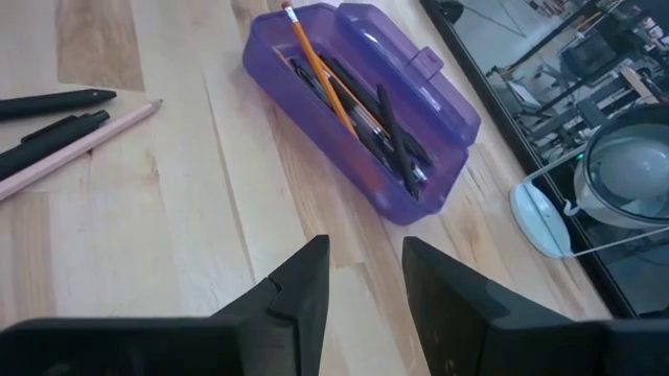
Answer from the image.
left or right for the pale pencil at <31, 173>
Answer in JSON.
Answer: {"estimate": "left"}
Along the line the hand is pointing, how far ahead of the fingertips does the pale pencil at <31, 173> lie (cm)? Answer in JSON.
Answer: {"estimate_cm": 6.3}
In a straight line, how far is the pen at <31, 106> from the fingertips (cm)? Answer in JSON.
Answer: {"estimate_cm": 20.0}
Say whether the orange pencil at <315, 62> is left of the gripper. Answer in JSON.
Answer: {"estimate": true}
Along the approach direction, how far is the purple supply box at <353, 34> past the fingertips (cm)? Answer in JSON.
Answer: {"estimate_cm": 30.1}
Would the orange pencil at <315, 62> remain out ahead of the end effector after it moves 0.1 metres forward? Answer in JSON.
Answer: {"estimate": true}
